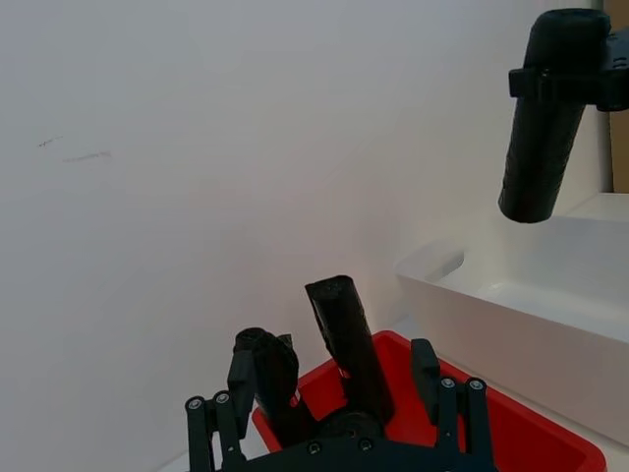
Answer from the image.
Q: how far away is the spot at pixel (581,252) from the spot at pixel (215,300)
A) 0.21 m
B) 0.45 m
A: B
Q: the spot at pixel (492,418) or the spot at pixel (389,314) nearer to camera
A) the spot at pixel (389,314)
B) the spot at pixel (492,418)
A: B
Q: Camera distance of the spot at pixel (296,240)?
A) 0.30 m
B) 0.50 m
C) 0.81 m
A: B
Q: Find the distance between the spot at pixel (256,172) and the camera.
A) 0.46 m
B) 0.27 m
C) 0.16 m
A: A
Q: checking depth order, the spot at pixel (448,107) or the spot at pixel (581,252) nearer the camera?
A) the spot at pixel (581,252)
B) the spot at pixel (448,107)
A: A
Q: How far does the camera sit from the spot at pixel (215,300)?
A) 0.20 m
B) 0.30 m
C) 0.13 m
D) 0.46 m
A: D
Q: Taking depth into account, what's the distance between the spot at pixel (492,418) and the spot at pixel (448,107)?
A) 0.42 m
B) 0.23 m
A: A
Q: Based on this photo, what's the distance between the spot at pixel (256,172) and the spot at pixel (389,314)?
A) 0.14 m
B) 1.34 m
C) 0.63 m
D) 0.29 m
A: D
